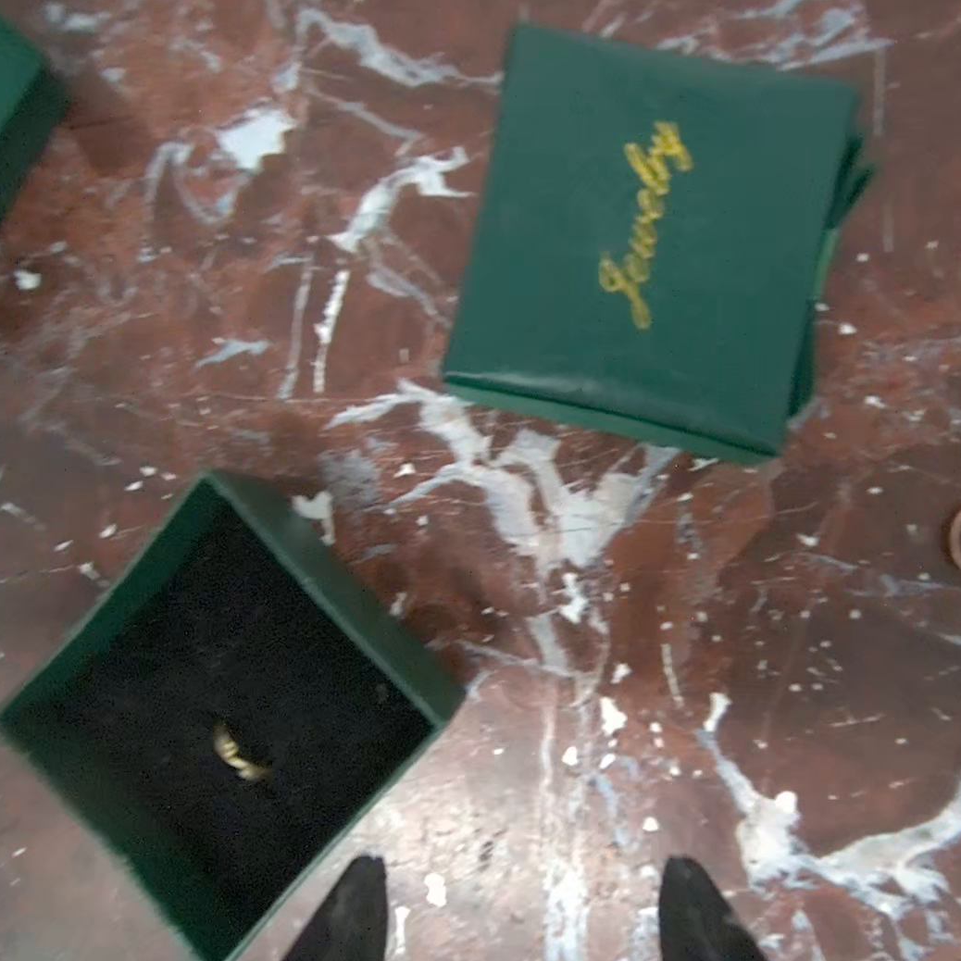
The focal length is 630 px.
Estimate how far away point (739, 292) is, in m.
0.147
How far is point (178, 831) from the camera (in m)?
0.167
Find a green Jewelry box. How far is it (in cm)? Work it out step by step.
Pixel: (239, 700)
Endpoints: (100, 601), (350, 827)
Size in the image = sqrt((350 - 100)**2 + (827 - 601)**2) = 337 px
True size ~ 8.2 cm
Distance from the camera = focal length * true size / size in the image = 630 * 8.2 / 337 = 15.3 cm
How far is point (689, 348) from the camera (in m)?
0.149
